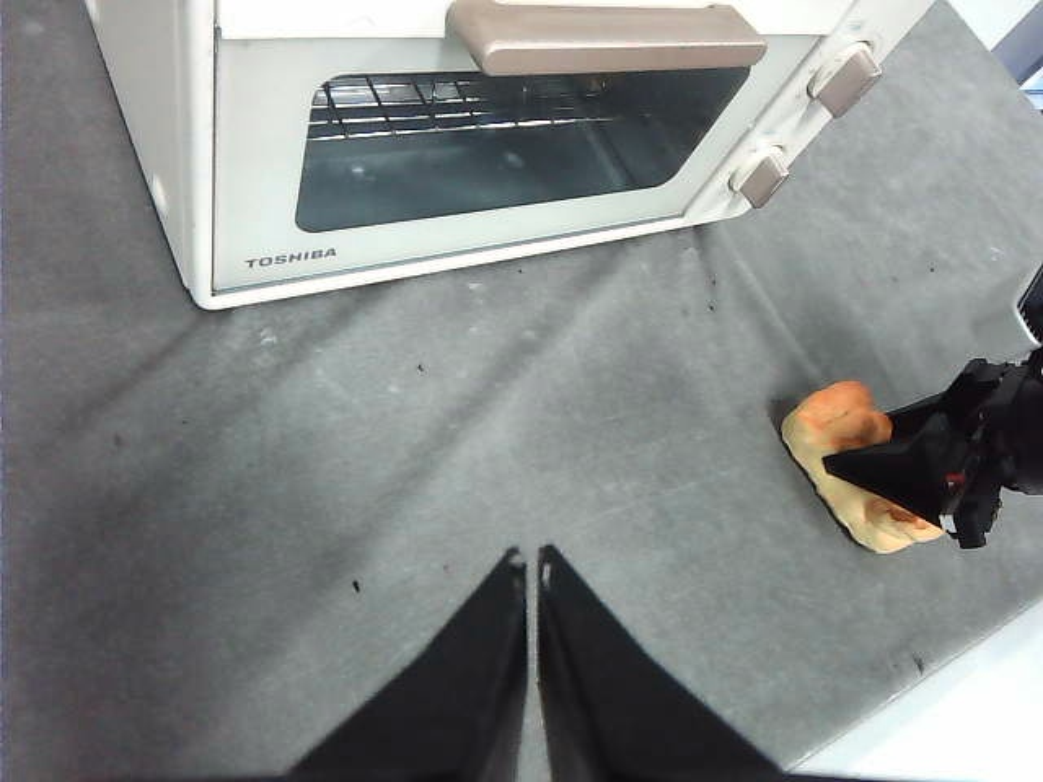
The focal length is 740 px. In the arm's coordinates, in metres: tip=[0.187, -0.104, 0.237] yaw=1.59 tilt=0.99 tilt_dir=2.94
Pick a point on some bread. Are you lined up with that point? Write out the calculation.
Bread: pixel (840, 432)
Going straight down, the gripper lands at: (366, 744)
Offset right in the picture ≈ 0.251 m
Offset up in the picture ≈ 0.175 m
Picture right, in the arm's axes = (cos(yaw), sin(yaw)) = (cos(1.59), sin(1.59)) = (-0.019, 1.000)
Picture up, in the arm's axes = (-sin(yaw), cos(yaw)) = (-1.000, -0.019)
Move = offset right × picture right + offset up × picture up = 0.251 × (-0.019, 1.000) + 0.175 × (-1.000, -0.019) = (-0.180, 0.248) m
Goal = tip + move = (0.187, -0.104) + (-0.180, 0.248) = (0.007, 0.144) m
Distance to move = √((-0.180)² + 0.248²) = 0.306 m
Lined up (within 0.02 m)? 0.306 ≥ 0.02, so no
